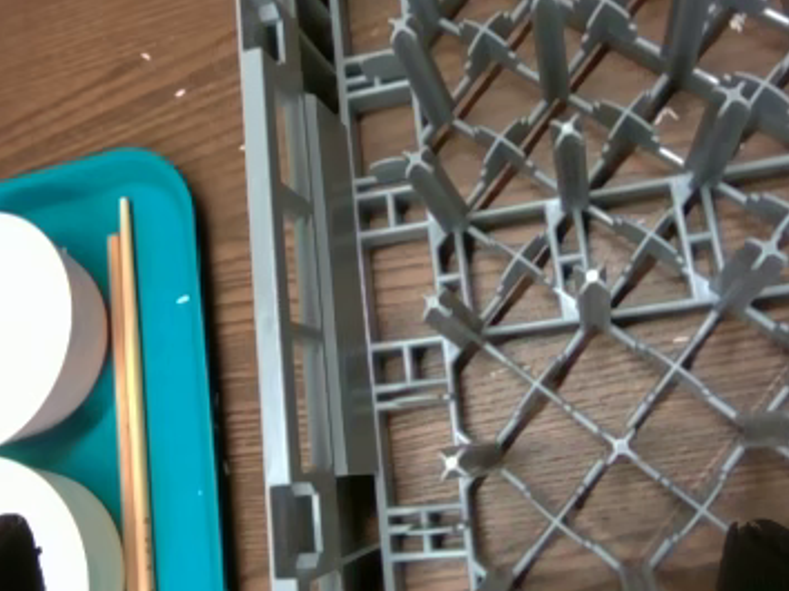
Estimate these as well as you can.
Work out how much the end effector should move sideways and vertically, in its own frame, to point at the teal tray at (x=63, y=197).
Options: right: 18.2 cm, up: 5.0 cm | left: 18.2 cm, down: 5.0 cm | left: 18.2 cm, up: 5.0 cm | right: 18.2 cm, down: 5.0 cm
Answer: left: 18.2 cm, down: 5.0 cm
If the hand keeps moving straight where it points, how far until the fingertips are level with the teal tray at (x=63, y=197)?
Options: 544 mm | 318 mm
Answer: 318 mm
